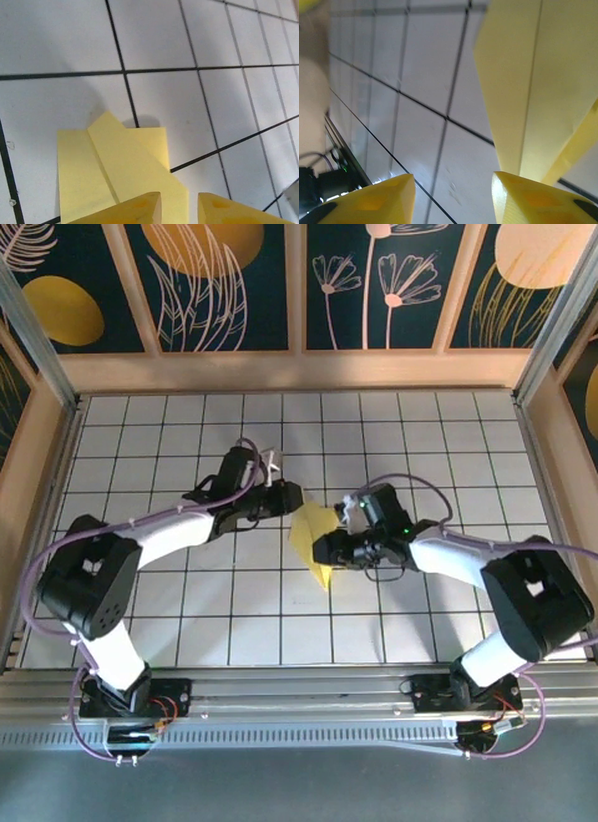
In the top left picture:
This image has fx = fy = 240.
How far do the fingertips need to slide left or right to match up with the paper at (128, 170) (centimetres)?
Estimate: 4.1 centimetres left.
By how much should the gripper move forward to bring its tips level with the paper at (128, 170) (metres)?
Around 0.089 metres forward.
